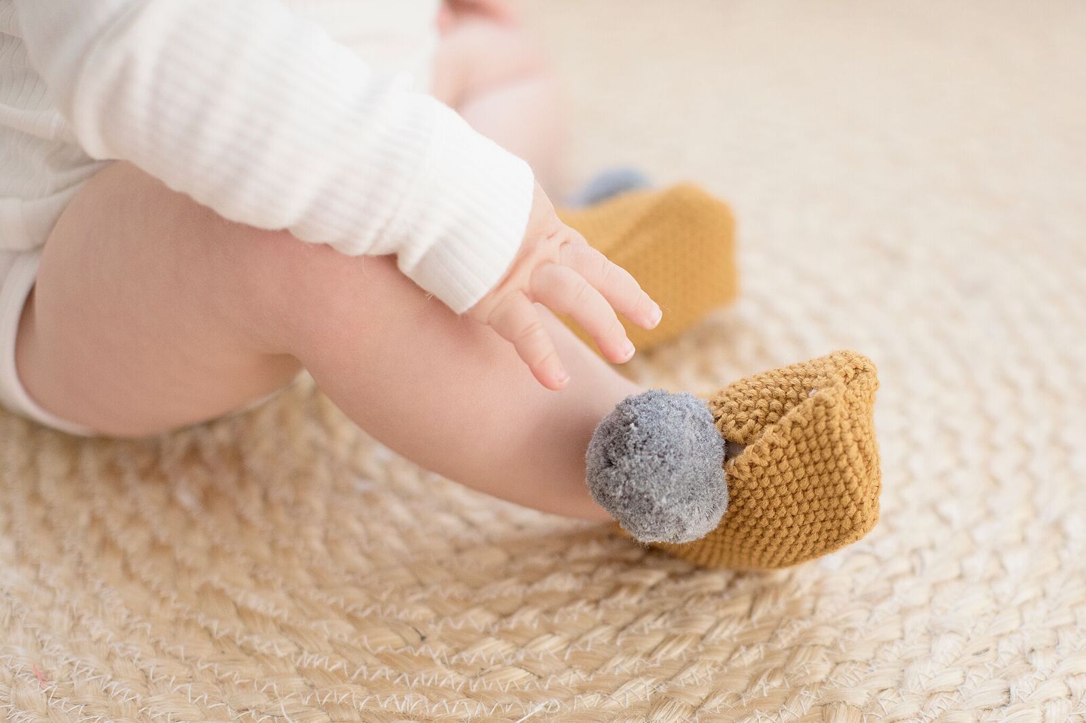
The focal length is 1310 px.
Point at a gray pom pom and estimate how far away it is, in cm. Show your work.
Location: (660, 467)
Endpoints: (635, 395), (685, 540)
Size in the image = √((685 - 635)² + (540 - 395)²) = 153 px
Real size ≈ 4.8 cm
Depth = focal length × real size / size in the image = 1310 × 4.8 / 153 = 41.1 cm
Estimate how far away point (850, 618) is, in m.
0.46
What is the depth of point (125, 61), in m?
0.36
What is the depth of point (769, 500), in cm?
41.4
